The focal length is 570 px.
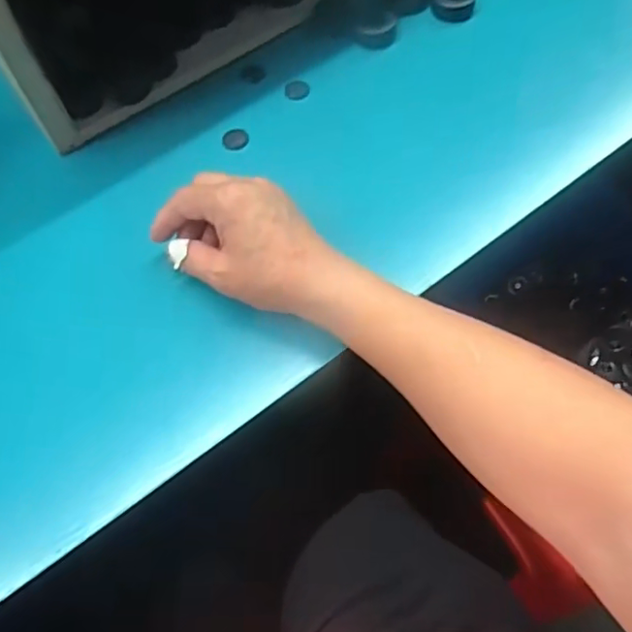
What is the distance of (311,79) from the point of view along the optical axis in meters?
0.51

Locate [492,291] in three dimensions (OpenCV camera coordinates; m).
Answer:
(0.208, -0.027, 0.678)

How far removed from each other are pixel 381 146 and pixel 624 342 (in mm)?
338

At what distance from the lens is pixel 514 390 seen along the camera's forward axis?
280 millimetres

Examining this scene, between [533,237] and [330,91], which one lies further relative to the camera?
[533,237]

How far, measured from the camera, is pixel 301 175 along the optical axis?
49.9 centimetres

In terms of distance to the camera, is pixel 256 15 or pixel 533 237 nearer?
pixel 256 15

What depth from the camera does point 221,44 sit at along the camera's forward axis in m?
0.53

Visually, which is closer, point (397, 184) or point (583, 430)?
point (583, 430)

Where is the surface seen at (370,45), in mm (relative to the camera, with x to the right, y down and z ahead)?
(48, -235, 524)

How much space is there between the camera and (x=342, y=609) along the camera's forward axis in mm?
417

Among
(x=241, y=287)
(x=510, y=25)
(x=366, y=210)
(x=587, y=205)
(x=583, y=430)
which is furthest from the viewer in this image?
(x=587, y=205)

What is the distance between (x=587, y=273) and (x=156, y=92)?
0.52m

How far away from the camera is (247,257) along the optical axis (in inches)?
13.75

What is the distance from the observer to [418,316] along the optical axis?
312 mm

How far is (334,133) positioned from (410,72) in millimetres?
89

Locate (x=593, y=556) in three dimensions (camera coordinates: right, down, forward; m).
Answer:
(0.129, 0.112, 0.255)

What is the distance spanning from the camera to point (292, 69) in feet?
1.70

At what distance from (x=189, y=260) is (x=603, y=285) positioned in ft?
1.73

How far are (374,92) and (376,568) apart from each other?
399 mm

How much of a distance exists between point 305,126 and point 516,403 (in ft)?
1.06

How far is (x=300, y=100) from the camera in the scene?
1.671ft

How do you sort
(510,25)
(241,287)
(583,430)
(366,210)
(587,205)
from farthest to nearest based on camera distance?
(587,205), (510,25), (366,210), (241,287), (583,430)
